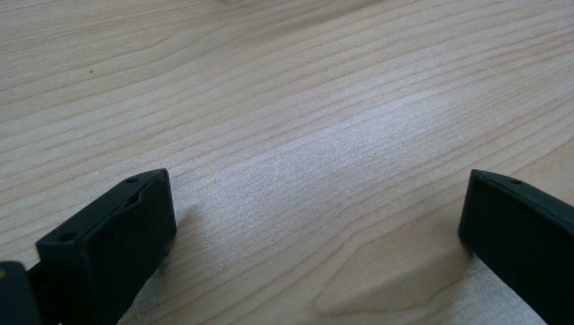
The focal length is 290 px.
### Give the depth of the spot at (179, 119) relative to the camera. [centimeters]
11.7 centimeters

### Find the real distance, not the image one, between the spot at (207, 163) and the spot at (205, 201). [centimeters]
1.5 centimeters

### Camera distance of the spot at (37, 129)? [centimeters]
11.5 centimeters

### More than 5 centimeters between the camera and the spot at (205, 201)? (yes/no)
Yes

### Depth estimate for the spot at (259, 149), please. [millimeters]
112 millimeters

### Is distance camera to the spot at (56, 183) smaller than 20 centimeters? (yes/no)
Yes

